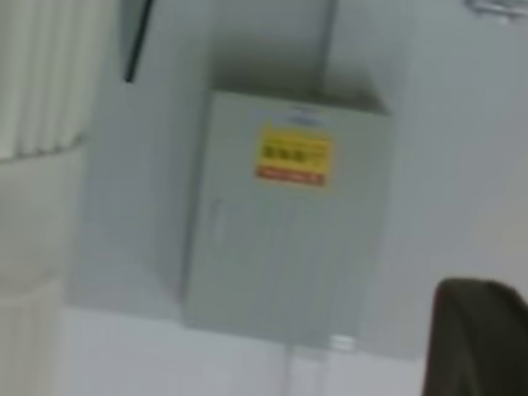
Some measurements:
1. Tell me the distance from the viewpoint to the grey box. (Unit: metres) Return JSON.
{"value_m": 3.41}
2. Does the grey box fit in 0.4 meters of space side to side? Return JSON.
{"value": false}
